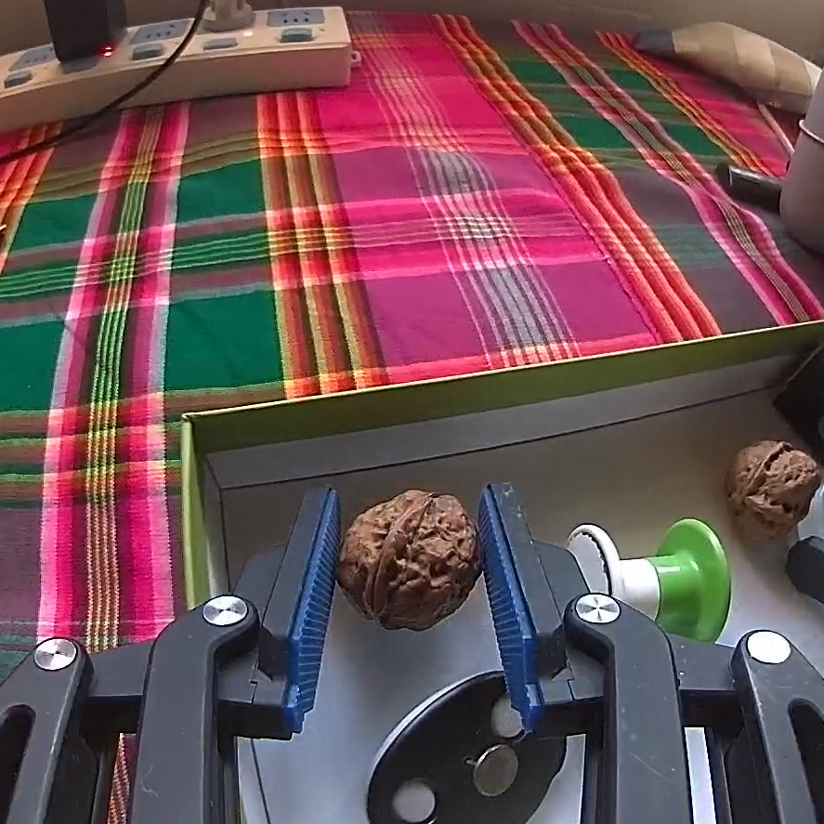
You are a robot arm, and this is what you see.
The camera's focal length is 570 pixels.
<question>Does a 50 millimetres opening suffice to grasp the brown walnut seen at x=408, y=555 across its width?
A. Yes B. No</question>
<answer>A</answer>
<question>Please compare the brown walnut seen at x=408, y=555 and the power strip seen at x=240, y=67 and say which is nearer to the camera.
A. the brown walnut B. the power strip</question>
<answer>A</answer>
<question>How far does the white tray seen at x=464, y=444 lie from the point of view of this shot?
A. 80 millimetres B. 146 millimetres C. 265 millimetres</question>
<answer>B</answer>
